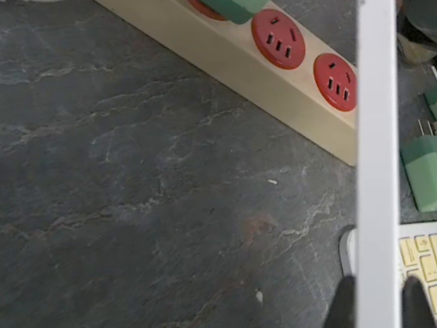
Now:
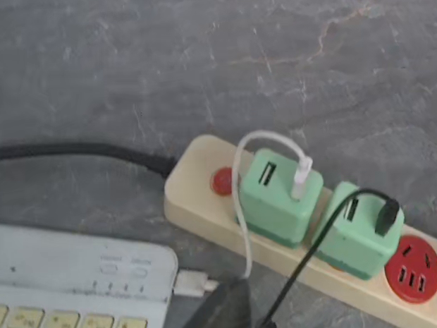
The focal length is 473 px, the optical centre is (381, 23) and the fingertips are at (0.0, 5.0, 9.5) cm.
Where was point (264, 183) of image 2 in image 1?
out of view
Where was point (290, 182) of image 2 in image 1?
out of view
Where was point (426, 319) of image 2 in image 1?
[289, 84]
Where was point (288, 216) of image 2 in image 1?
out of view
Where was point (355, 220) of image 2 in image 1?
out of view
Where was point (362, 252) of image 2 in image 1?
out of view
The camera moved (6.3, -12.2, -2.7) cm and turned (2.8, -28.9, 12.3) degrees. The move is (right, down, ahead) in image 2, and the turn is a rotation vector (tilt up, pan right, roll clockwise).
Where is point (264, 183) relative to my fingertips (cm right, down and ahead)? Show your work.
Match in image 1: out of view, so can't triangulate
Depth by eye: about 24.5 cm
Right of the camera: about -6.1 cm
Down from the camera: about 7.7 cm
Offset = (right, down, depth) - fingertips = (-6.1, 7.7, 24.5) - (0.0, 5.0, 9.5) = (-6.1, 2.7, 15.0) cm
Is that point where the fingertips would close? no
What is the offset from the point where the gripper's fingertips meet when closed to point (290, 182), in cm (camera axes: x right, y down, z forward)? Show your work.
Match in image 1: out of view, so can't triangulate
Depth by eye: about 24.9 cm
Right of the camera: about -4.8 cm
Down from the camera: about 7.8 cm
Offset = (right, down, depth) - fingertips = (-4.8, 7.8, 24.9) - (0.0, 5.0, 9.5) = (-4.8, 2.8, 15.4) cm
Is that point where the fingertips would close? no
